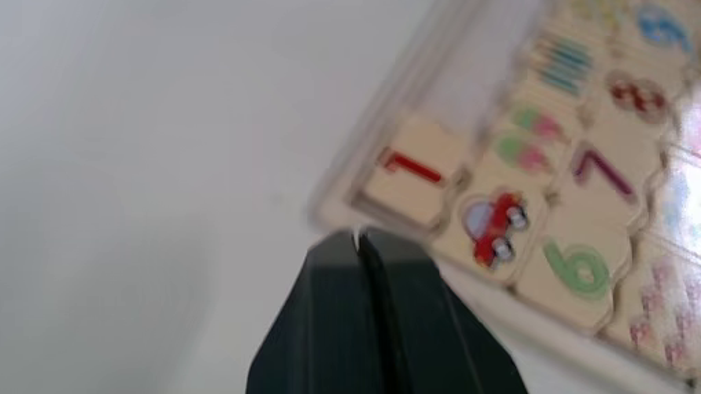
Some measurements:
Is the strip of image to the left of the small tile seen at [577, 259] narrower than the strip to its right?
no

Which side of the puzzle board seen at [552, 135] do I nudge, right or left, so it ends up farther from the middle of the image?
left

